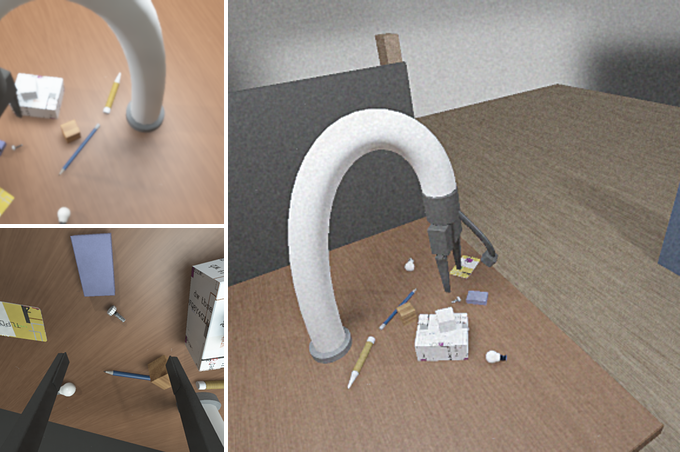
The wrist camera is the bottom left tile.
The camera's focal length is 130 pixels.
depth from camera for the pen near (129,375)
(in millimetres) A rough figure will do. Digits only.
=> 233
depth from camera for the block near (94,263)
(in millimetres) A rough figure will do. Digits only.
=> 114
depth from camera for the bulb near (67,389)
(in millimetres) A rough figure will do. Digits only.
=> 251
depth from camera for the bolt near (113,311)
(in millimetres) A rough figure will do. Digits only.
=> 148
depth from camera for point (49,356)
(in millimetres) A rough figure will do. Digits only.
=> 220
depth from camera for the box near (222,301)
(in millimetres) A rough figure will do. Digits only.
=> 95
